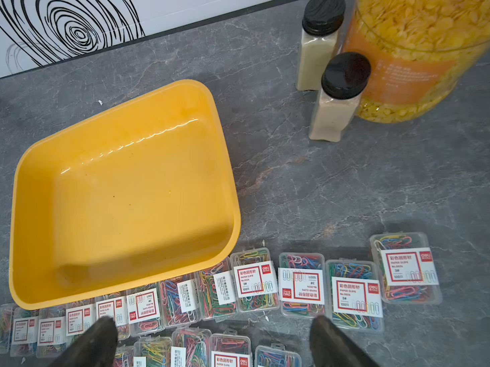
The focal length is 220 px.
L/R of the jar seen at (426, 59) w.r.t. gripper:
right
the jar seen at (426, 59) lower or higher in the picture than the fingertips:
higher
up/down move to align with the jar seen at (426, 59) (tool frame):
up by 10.3 centimeters
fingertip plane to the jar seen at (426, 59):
17.3 centimeters
